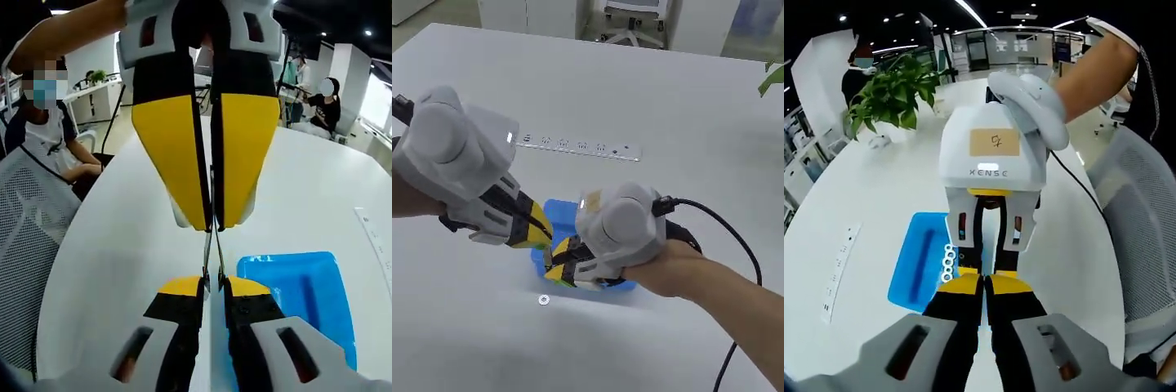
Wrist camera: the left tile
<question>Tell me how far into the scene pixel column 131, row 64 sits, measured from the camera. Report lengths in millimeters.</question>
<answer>about 50 millimeters</answer>
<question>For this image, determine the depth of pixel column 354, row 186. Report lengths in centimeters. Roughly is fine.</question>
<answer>about 34 centimeters</answer>
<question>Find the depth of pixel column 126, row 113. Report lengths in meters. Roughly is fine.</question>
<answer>about 3.03 meters</answer>
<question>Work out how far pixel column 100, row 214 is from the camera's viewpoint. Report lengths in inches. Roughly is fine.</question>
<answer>about 10 inches</answer>
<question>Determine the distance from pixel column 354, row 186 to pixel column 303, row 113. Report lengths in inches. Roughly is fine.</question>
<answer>about 91 inches</answer>
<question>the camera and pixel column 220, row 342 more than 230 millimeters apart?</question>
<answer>no</answer>
